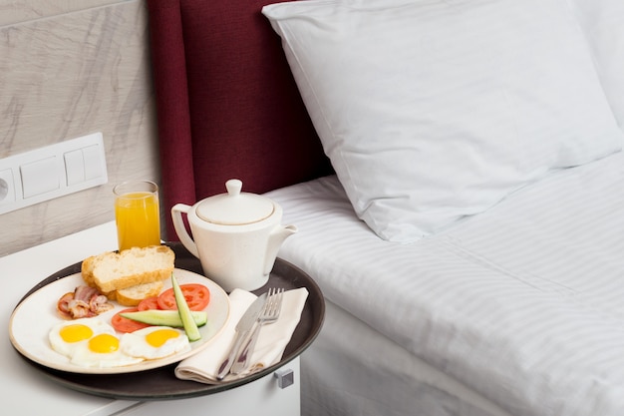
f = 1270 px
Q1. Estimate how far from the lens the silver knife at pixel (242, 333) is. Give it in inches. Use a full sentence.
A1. From the lens, the silver knife at pixel (242, 333) is about 61.4 in away.

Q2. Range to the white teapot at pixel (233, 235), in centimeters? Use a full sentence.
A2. From the lens, the white teapot at pixel (233, 235) is about 161.7 cm away.

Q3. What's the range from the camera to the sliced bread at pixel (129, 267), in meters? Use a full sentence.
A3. The distance from the camera to the sliced bread at pixel (129, 267) is 1.620 m.

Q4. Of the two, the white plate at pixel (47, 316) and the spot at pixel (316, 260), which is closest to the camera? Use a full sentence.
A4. Of the white plate at pixel (47, 316) and the spot at pixel (316, 260), the shallower in depth is the white plate at pixel (47, 316).

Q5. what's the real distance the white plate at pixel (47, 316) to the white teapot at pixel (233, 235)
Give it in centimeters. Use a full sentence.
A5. Measured in 3D, the distance from the white plate at pixel (47, 316) to the white teapot at pixel (233, 235) is 25.2 cm.

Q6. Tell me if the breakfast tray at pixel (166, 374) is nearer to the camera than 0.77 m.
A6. nope

